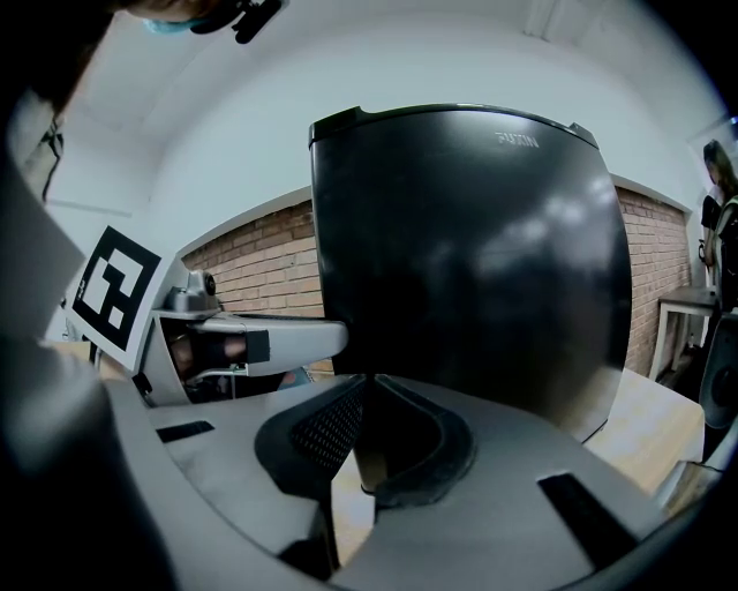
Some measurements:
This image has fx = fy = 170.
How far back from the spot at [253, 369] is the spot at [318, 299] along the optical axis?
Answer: 62.8 cm more distance.
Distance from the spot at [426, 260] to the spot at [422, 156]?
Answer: Around 10.2 cm, point to point.
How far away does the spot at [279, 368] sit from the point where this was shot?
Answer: The spot at [279, 368] sits about 9.6 cm away.
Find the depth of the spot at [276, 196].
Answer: The spot at [276, 196] sits about 59.1 cm away.
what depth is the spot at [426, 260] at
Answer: 14.1 cm.
